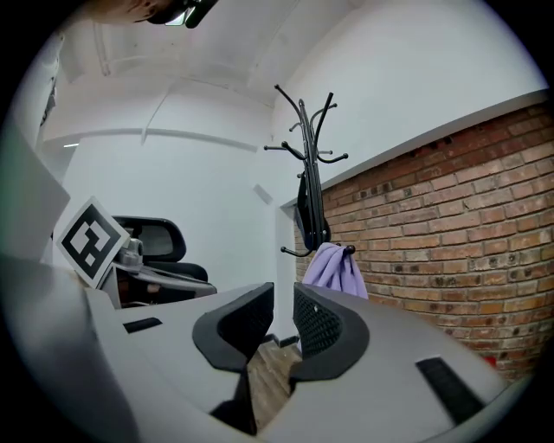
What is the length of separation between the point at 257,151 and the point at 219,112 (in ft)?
2.301

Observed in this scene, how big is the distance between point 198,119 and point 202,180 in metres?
0.755

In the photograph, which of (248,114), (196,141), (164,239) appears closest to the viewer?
(164,239)

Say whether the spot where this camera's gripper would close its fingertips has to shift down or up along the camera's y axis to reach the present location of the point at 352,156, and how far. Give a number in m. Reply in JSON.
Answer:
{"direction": "up", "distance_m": 0.378}

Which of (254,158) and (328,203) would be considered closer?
(328,203)

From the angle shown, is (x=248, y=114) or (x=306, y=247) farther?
(x=248, y=114)

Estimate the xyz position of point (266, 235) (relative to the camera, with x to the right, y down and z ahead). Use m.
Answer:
(-0.149, 0.155, 1.275)

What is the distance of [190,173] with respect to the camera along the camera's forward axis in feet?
3.395

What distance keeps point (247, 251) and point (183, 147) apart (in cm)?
121.3

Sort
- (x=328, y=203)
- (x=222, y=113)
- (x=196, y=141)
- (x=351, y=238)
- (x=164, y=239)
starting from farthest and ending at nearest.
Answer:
(x=222, y=113)
(x=196, y=141)
(x=328, y=203)
(x=351, y=238)
(x=164, y=239)

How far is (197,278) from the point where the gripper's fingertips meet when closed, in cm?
44.4

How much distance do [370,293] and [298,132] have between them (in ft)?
4.161

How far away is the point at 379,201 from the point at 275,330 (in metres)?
1.372

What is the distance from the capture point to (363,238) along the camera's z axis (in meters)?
0.651

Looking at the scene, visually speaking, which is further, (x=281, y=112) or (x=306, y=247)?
(x=281, y=112)

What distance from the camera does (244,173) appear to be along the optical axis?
4.207 feet

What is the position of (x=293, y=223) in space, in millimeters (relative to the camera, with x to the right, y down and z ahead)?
(124, 35, 1274)

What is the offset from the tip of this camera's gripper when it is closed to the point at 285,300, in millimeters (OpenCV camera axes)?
(44, 694, 990)

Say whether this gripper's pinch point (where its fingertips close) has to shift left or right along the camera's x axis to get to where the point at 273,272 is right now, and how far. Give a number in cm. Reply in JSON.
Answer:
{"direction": "left", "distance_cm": 5.9}

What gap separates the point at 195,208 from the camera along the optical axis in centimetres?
101.7

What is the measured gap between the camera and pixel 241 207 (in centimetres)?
121.5

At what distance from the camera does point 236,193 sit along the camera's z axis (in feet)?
3.978

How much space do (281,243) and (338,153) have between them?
0.858m

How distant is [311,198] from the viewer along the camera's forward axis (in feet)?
1.407

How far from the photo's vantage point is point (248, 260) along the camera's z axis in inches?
45.29

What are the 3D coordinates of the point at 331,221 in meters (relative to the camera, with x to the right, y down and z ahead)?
(0.350, 0.013, 0.866)

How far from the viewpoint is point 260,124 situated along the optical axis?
1.420 m
